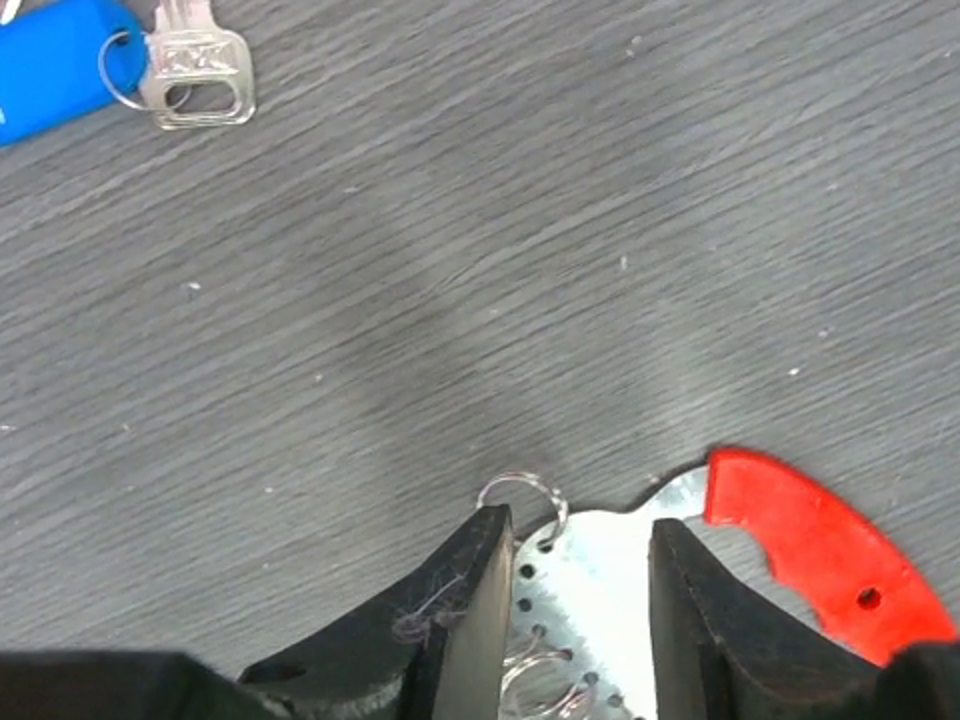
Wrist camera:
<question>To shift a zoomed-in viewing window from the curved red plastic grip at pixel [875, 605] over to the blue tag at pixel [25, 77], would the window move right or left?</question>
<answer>left</answer>
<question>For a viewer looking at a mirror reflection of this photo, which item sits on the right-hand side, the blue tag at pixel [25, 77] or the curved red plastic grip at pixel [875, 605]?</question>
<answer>the blue tag</answer>
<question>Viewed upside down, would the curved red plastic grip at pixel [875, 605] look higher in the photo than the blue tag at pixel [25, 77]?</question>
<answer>yes</answer>
